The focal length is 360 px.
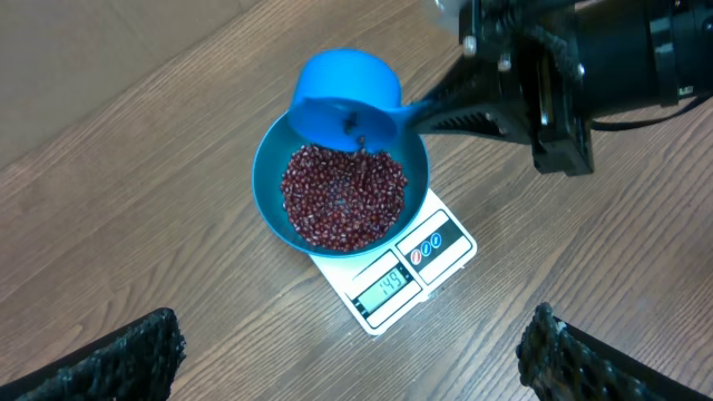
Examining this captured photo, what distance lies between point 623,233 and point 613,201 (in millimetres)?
39

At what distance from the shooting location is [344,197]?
385 millimetres

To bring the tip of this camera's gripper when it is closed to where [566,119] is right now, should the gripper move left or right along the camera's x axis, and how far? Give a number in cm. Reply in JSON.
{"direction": "right", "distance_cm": 9.5}

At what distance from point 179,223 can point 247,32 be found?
29.7 centimetres

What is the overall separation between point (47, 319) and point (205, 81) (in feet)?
1.15

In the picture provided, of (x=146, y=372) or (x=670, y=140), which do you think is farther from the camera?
(x=670, y=140)

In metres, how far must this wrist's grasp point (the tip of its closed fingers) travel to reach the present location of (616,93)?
0.17

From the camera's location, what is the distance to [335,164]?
397 mm

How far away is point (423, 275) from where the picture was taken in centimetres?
38.8

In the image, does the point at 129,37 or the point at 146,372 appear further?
the point at 129,37

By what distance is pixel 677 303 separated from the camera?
37.8cm

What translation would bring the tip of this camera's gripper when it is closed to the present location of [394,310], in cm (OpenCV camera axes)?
(4.0, 8.0, 28.5)

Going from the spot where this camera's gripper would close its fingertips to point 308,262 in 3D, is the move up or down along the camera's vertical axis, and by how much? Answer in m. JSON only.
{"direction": "down", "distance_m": 0.036}

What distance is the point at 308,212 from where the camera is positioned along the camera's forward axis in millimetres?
377

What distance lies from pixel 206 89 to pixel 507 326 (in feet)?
1.60

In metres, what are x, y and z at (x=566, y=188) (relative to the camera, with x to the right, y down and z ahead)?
(0.246, -0.015, 0.425)

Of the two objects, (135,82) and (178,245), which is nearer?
(178,245)

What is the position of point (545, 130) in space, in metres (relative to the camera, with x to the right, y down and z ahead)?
(0.087, -0.033, 0.167)

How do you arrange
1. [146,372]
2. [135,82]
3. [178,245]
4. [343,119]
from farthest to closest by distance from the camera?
[135,82]
[178,245]
[343,119]
[146,372]

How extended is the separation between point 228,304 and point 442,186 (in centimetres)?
28.3

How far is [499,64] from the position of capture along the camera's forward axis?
15.3cm

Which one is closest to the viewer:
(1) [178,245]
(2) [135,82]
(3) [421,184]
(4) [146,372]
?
(4) [146,372]

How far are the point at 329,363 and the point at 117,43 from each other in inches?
18.78

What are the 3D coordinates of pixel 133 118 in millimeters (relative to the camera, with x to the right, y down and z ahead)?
(-312, -115, 498)

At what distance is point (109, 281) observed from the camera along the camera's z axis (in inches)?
16.76

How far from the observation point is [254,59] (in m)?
0.52

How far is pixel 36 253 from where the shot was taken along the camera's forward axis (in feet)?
1.46
